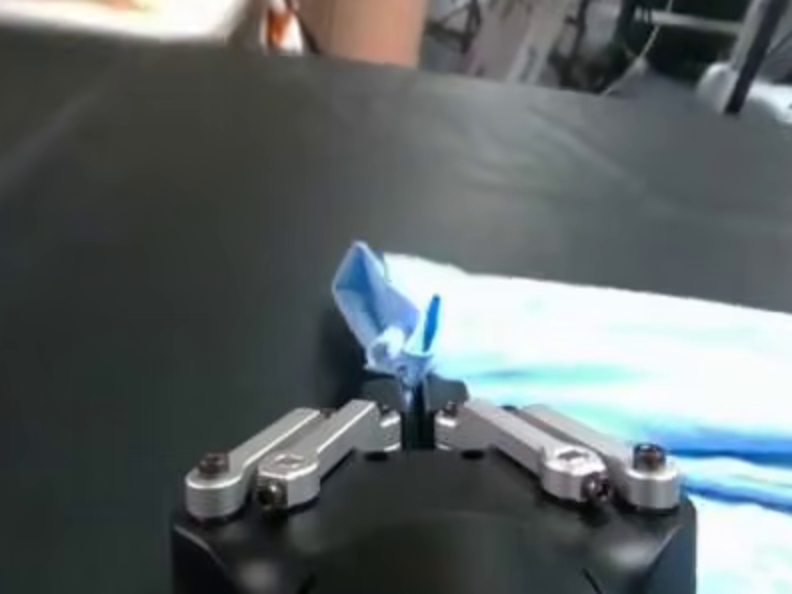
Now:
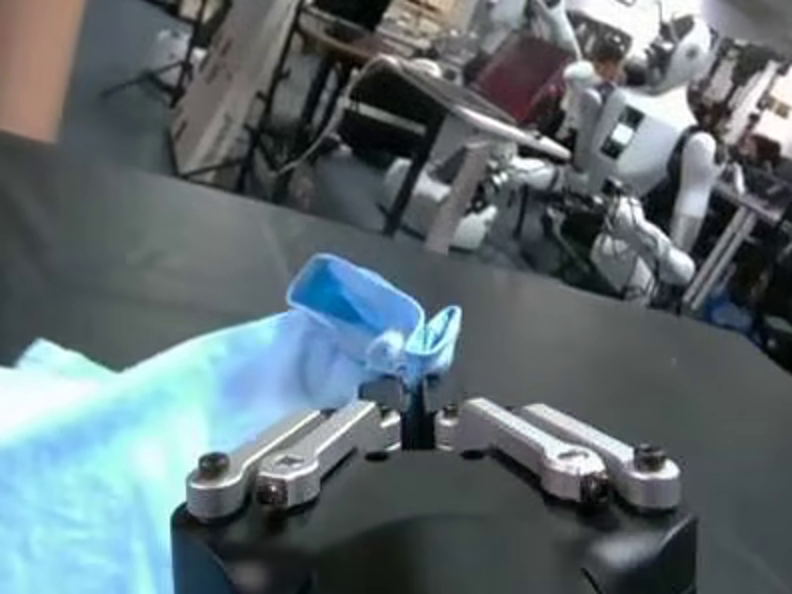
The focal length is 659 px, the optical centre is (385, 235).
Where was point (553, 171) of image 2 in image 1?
out of view
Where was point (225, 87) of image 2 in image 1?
[524, 19]
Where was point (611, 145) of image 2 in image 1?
out of view
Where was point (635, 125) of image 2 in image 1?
out of view
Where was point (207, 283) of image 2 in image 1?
[787, 202]
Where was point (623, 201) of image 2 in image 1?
out of view
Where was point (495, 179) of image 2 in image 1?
out of view
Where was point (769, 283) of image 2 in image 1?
out of view
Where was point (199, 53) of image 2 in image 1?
out of view
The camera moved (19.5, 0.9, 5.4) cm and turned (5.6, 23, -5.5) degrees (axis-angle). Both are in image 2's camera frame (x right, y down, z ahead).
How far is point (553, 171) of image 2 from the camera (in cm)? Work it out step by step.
Same point in image 1: out of view, so can't triangulate
Depth by eye ≈ 226.9 cm
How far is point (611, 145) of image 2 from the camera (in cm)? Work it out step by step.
Same point in image 1: out of view, so can't triangulate
Depth by eye ≈ 203.7 cm
